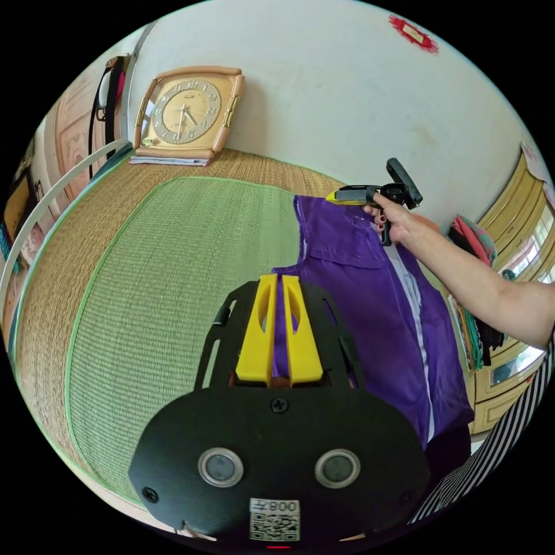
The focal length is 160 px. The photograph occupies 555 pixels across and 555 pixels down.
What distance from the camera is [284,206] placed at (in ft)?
1.246

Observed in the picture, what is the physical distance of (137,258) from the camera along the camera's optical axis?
0.666 ft

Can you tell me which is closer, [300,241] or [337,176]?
[300,241]

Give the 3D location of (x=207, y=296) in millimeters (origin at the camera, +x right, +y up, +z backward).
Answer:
(-105, -19, -218)

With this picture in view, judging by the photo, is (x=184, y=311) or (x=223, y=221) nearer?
(x=184, y=311)

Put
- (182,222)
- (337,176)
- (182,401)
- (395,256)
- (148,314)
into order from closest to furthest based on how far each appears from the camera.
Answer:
(182,401)
(148,314)
(182,222)
(395,256)
(337,176)

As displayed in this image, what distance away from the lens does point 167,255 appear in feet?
0.741

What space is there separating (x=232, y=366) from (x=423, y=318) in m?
0.478

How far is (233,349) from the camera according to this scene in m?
0.071

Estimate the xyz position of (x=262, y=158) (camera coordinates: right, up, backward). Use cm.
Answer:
(-7.2, 48.9, -52.1)

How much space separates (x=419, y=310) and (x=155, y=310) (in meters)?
0.578

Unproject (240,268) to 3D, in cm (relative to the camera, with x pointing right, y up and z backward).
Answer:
(-6.6, 2.4, -25.8)

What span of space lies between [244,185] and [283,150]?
320 mm

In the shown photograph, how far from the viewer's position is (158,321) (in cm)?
17.7

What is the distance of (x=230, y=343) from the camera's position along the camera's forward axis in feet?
0.243

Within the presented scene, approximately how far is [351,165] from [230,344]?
0.810 m

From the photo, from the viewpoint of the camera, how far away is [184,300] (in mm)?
204

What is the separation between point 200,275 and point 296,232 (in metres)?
0.216

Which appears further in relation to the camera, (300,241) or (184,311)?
(300,241)

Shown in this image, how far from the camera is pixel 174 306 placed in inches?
7.64

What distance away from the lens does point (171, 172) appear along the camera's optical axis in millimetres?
336

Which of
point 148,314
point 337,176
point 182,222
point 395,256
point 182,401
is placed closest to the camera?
point 182,401

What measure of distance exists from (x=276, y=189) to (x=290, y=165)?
0.264 meters
